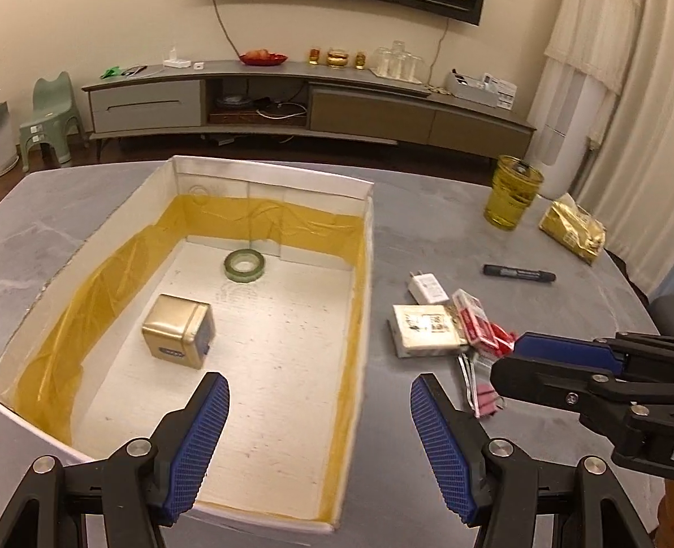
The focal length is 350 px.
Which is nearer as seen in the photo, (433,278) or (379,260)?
(433,278)

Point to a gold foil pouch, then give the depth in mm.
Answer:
[573,228], 545 mm

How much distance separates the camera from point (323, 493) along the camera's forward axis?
23.0cm

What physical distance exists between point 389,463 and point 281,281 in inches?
9.03

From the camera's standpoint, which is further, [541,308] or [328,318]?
[541,308]

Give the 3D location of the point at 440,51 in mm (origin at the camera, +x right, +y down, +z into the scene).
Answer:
(581, -1221, 1564)

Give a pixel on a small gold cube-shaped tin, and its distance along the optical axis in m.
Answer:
(177, 333), 0.267 m

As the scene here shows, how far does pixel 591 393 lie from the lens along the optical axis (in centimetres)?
9.7

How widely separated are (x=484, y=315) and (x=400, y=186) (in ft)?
1.054

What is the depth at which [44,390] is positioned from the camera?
7.10 inches

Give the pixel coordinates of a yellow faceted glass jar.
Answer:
[512, 193]

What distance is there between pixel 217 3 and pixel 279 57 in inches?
18.29

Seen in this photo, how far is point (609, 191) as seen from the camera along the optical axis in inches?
58.50

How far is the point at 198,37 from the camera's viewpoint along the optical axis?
1.397m

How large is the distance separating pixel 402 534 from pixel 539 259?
477mm

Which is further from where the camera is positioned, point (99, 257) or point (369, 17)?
point (369, 17)

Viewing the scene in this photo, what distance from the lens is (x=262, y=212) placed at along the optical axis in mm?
379

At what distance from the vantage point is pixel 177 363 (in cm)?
29.4

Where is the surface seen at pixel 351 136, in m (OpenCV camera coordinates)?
(0.075, -0.645, 1.547)

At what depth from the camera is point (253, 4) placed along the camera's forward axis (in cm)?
132.2
